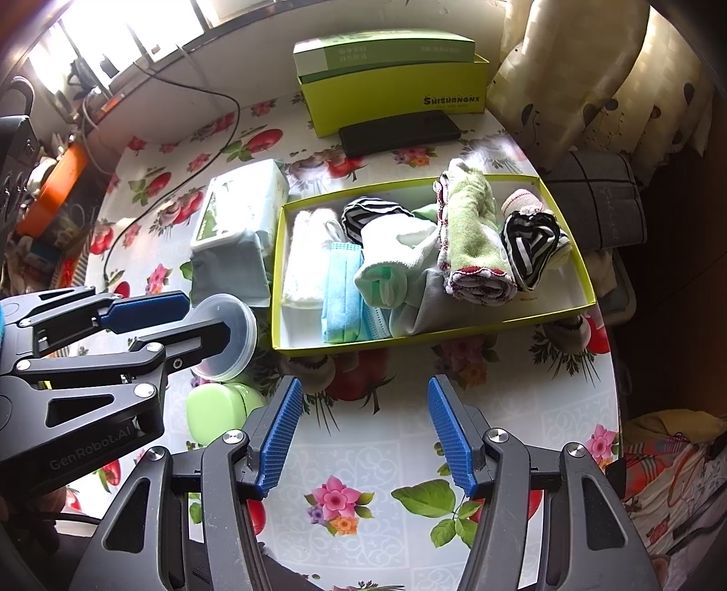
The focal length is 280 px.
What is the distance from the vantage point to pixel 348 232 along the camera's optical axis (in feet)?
0.824

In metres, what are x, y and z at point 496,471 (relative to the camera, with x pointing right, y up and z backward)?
(0.039, -0.047, -0.064)

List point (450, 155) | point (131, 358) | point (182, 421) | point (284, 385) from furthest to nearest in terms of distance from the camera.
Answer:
point (450, 155)
point (182, 421)
point (284, 385)
point (131, 358)

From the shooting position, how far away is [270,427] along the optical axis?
0.276 ft

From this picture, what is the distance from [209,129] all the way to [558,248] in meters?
0.654

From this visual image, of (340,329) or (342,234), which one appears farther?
(342,234)

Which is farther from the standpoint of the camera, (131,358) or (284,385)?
(284,385)

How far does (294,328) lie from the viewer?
0.242 metres

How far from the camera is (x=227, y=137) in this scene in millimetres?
418

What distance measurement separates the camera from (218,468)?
0.205 ft

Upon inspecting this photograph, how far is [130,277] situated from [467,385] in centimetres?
48.4

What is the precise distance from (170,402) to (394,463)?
0.248m

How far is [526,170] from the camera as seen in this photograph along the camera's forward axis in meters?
0.280

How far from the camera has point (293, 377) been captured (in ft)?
0.374

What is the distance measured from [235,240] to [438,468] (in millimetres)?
258

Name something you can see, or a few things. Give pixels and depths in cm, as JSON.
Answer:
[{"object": "shallow yellow-green box", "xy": [586, 291], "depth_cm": 19.4}, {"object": "white towel", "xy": [302, 259], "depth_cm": 24.6}, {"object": "black phone", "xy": [399, 131], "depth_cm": 32.6}, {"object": "yellow-green carton", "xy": [399, 96], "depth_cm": 31.1}, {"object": "white sock", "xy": [395, 254], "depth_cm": 17.8}, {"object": "rolled green cloth", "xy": [468, 232], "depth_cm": 16.9}]

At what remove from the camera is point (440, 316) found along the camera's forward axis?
0.643ft

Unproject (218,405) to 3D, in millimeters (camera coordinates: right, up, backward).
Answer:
(-106, -71, -177)
